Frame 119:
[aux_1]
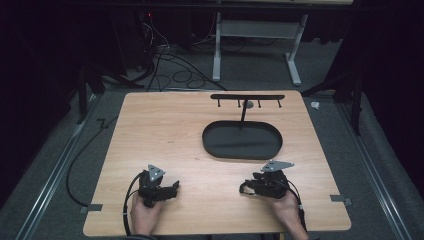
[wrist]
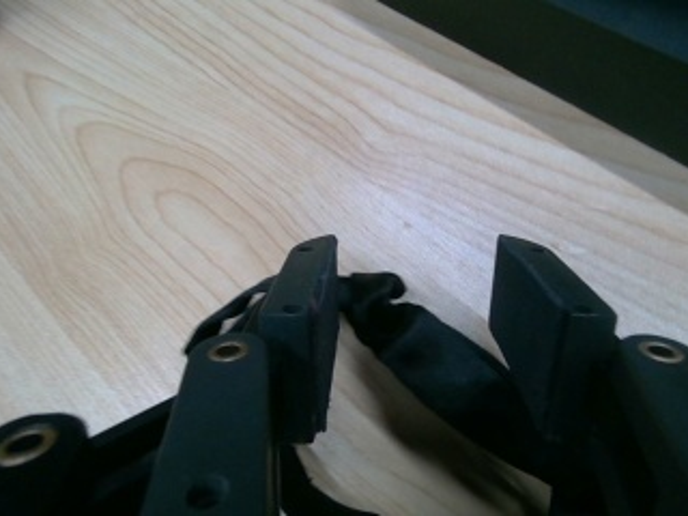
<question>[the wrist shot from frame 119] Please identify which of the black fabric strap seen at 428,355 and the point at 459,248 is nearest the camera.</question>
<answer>The black fabric strap seen at 428,355</answer>
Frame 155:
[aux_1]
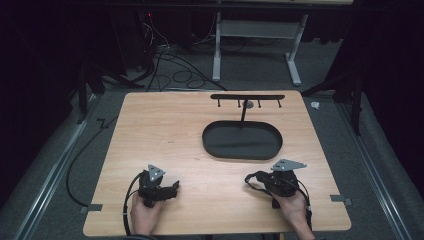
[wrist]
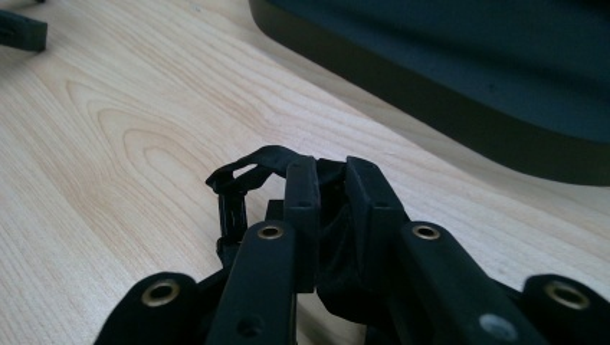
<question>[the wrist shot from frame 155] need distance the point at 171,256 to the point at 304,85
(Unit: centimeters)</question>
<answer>11.9 centimetres</answer>
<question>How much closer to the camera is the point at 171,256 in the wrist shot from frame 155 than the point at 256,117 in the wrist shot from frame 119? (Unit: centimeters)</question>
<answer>2.3 centimetres</answer>
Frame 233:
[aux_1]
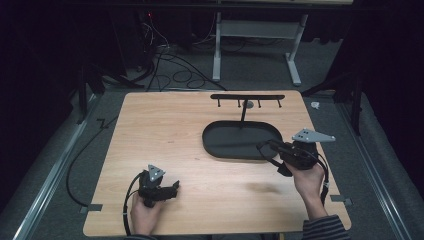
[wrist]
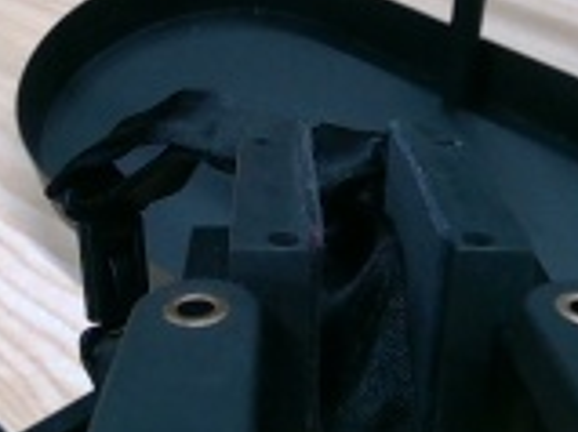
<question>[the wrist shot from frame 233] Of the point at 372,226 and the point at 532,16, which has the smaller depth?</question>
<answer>The point at 372,226</answer>
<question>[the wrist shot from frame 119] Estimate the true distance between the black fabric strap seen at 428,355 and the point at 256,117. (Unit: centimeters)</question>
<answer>10.5 centimetres</answer>
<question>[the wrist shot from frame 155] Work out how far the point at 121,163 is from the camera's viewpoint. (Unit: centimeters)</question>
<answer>17.2 centimetres</answer>
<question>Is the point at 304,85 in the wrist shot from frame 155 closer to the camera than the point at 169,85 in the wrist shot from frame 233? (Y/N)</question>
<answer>Y</answer>
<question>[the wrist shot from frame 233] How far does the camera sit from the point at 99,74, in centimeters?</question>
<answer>35.1 centimetres</answer>
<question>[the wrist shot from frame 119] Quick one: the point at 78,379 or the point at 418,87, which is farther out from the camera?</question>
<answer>The point at 418,87</answer>
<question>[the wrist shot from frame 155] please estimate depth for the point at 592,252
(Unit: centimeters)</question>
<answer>12.5 centimetres</answer>
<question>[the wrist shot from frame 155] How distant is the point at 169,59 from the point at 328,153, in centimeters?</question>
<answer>13.9 centimetres</answer>
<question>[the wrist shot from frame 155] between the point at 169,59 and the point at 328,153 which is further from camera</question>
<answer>The point at 169,59</answer>
